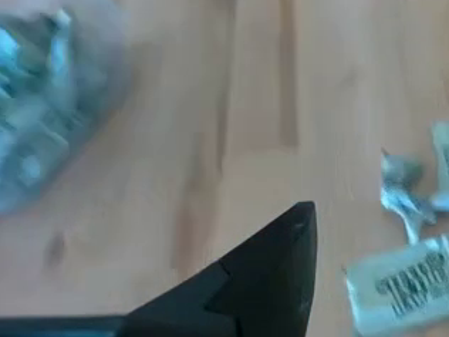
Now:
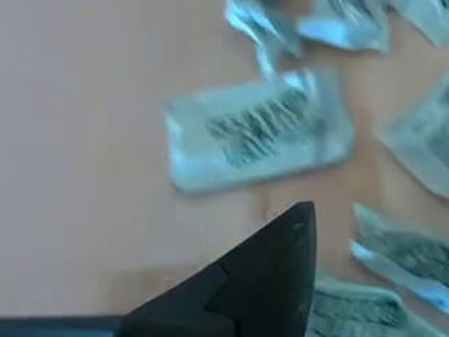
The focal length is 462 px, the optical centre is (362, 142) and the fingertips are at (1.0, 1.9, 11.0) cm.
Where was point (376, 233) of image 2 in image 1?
out of view
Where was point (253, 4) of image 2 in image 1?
[398, 190]
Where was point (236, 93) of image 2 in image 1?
[393, 257]
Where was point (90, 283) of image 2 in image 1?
out of view
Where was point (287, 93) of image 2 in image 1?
[430, 254]
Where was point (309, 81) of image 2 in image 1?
[444, 244]
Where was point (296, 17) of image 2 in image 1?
[428, 194]
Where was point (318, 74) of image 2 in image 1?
out of view
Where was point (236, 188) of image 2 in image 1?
[401, 334]
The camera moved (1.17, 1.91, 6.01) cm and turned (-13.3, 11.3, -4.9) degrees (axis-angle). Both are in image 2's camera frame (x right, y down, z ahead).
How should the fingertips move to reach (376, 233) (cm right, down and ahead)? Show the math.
Same point in image 1: out of view, so can't triangulate
Depth ~ 14.5 cm
Right of the camera = (x - centre x) * depth / focal length = (376 - 362) * 14.5 / 462 = 0.4 cm
Down from the camera = (y - centre y) * depth / focal length = (233 - 142) * 14.5 / 462 = 2.9 cm
From the fingertips = (right, down, depth) - fingertips = (0.4, 2.9, 14.5) - (1.0, 1.9, 11.0) = (-0.6, 1.0, 3.5) cm
Would the fingertips close on that exact spot? no
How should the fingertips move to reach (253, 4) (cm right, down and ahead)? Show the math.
Same point in image 1: (398, 190)
Lens distortion: small
With the camera's turn undone = (398, 190) rotated by (13.3, -11.3, 4.9) degrees = (307, 81)
Shift in y = 81 - 4 = 77 px
Pixels from centre = 81 - 142 = -61 px
Depth = (focal length * move down - pixels from centre * move ahead) / shift = (462 * 1.91 - (-61) * 6.01) / 77 = (882.42 - (-366.61)) / 77 = 1249.03 / 77 = 16.2 cm
Right of the camera = (x - centre x) * depth / focal length = (253 - 362) * 16.2 / 462 = -3.8 cm
Down from the camera = (y - centre y) * depth / focal length = (4 - 142) * 16.2 / 462 = -4.8 cm
From the fingertips = (right, down, depth) - fingertips = (-3.8, -4.8, 16.2) - (1.0, 1.9, 11.0) = (-4.8, -6.7, 5.2) cm
Would the fingertips close on that exact spot? no
